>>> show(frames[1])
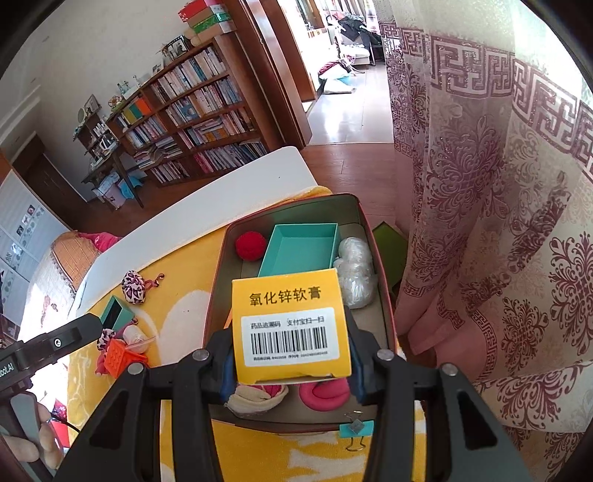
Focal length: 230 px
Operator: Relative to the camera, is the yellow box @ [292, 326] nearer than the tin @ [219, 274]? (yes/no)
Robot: Yes
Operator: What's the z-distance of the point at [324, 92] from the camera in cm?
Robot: Roughly 237.1cm
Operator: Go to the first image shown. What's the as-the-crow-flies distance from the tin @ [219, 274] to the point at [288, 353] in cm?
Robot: Roughly 19.9cm
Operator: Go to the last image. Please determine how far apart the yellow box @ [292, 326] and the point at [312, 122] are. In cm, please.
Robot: Roughly 234.4cm
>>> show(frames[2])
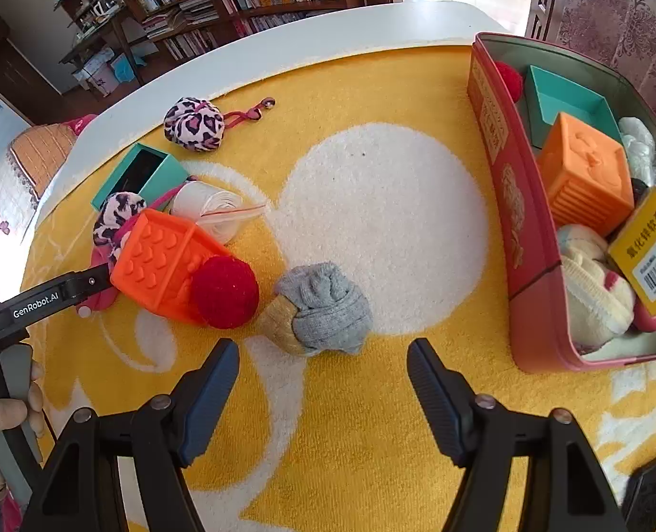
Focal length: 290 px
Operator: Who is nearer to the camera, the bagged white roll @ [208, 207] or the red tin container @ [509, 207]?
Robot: The red tin container
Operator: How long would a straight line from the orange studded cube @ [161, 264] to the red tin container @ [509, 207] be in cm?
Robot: Roughly 19.7cm
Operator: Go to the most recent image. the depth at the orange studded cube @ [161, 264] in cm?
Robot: Roughly 14.0cm
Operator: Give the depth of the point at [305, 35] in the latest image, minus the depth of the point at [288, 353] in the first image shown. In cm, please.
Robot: 22.7cm
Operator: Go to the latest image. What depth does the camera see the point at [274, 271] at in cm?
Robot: Roughly 18.0cm
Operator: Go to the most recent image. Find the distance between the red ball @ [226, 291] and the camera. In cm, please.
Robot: Roughly 14.7cm
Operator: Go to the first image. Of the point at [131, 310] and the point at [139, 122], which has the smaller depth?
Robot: The point at [131, 310]
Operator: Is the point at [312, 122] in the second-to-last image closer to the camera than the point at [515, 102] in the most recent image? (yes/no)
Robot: No
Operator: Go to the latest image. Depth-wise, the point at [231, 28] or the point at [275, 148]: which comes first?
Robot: The point at [275, 148]
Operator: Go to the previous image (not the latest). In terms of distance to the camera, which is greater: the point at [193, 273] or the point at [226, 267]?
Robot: The point at [193, 273]
